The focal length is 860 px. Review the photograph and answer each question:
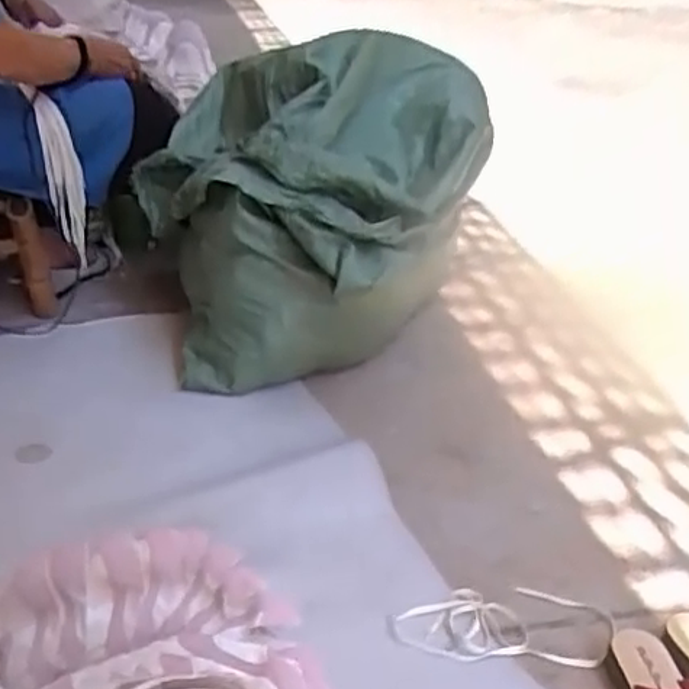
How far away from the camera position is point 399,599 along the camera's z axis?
39.64 inches

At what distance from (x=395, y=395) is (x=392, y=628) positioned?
52.3 cm

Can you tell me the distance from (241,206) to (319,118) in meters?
0.218

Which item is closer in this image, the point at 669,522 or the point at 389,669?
the point at 389,669

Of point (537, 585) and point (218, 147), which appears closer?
point (537, 585)

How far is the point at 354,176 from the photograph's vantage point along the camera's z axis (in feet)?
4.214

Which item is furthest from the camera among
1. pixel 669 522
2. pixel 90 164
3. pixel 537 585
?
pixel 90 164

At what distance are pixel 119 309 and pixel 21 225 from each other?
240mm

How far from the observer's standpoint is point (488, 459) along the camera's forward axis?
1308mm

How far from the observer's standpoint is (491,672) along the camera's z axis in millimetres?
936

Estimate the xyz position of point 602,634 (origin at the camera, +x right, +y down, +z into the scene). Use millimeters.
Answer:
(306, 345, 1007)

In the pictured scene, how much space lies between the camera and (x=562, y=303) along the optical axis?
1720mm

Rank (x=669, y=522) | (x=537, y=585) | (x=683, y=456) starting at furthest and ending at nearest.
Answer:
1. (x=683, y=456)
2. (x=669, y=522)
3. (x=537, y=585)

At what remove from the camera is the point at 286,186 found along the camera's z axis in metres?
1.282

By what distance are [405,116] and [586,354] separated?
1.706ft

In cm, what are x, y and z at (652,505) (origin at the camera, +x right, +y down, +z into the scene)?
(43.5, 23.1, 122.7)

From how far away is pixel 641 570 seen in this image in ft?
3.655

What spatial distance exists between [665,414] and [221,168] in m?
0.804

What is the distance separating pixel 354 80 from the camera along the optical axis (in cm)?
141.3

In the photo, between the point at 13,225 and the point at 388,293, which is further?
the point at 13,225

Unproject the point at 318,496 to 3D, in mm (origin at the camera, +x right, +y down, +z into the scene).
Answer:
(-35, 203, 1124)

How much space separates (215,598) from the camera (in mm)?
826

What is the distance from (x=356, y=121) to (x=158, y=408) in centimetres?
55.0
